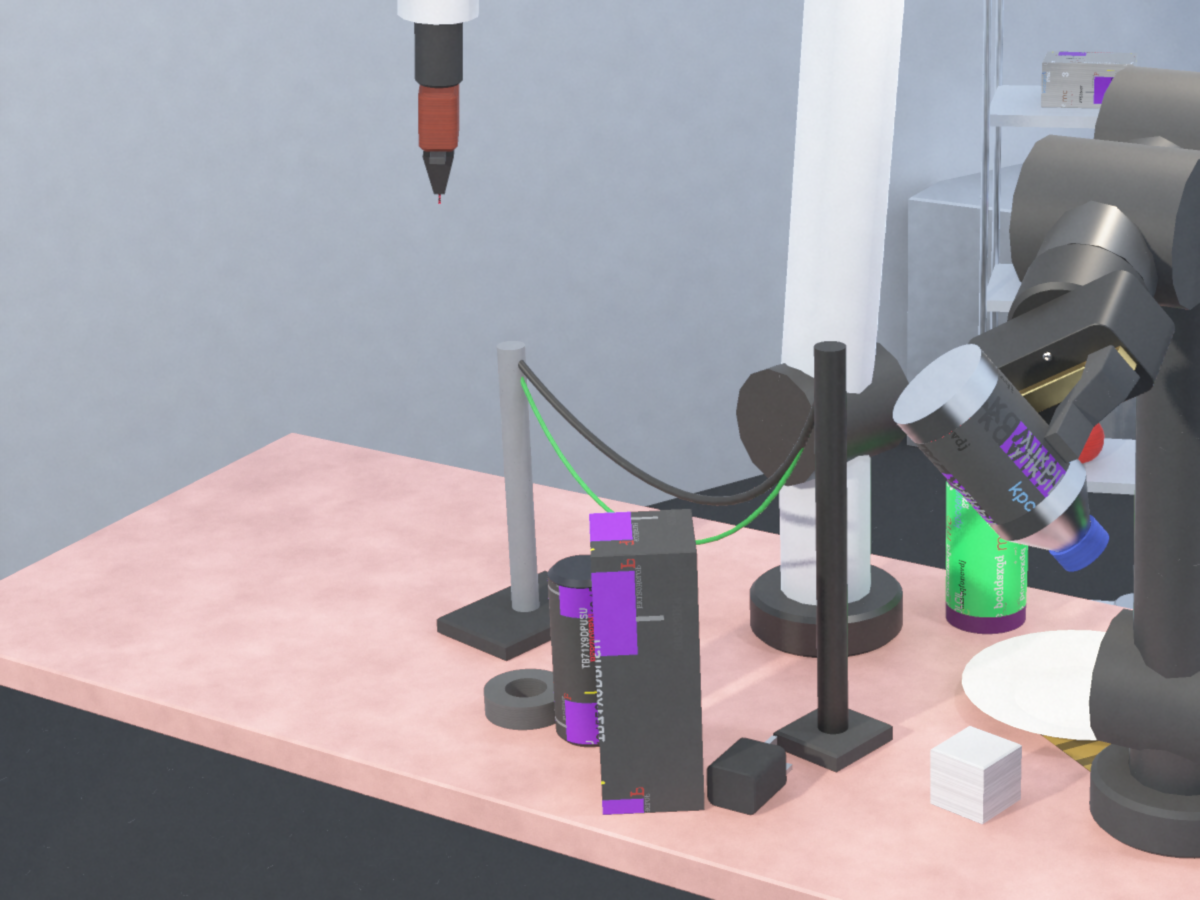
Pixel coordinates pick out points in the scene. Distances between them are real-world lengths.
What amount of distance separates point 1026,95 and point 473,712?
6.582ft

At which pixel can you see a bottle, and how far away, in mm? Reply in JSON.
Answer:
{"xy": [1000, 456], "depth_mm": 1298}

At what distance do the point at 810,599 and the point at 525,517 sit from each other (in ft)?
0.766

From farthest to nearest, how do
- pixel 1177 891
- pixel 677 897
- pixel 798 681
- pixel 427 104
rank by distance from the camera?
pixel 677 897 → pixel 427 104 → pixel 798 681 → pixel 1177 891

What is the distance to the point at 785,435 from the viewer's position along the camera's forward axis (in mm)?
1889

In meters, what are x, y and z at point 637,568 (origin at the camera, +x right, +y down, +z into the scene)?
(0.025, 0.079, 1.658)

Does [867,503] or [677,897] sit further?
[677,897]

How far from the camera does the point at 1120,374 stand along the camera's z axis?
1.326 m

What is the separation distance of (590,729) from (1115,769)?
1.234 feet

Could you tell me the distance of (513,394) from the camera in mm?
1936

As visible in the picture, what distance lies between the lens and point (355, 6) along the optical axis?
12.596 ft

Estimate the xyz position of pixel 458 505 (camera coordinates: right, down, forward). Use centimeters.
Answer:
(-12.8, 5.0, 225.5)

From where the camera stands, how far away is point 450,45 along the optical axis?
2.164 m

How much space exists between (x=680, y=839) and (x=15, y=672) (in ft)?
2.012

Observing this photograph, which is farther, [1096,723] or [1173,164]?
[1096,723]

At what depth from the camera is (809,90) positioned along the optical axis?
1.790 m

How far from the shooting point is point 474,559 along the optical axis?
2142 mm

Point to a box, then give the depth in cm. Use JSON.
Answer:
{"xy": [647, 661], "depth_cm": 168.3}

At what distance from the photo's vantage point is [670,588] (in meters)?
1.664
